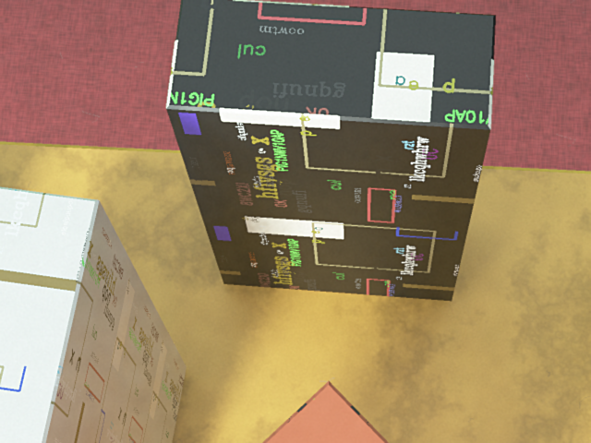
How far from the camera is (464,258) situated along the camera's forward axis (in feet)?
1.710

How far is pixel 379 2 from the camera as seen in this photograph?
1.541 meters

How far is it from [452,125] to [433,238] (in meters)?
0.093

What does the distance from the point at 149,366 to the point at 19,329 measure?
11.1 cm

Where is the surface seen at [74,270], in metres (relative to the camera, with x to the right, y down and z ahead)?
(-0.055, 0.012, 0.334)

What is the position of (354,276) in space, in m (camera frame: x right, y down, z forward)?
(0.022, 0.020, 0.496)

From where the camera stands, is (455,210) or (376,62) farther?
(455,210)

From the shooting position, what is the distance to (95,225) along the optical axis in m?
0.340

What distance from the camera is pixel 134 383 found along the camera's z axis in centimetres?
41.6

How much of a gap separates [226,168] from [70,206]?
0.248 ft

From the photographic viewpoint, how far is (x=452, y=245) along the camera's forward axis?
0.454m

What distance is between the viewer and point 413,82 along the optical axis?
365mm

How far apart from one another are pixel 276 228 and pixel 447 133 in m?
0.103

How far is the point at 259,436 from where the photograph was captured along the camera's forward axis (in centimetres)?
50.1

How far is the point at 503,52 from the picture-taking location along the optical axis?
4.961ft

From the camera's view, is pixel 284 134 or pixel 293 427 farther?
pixel 284 134

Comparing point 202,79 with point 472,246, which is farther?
point 472,246
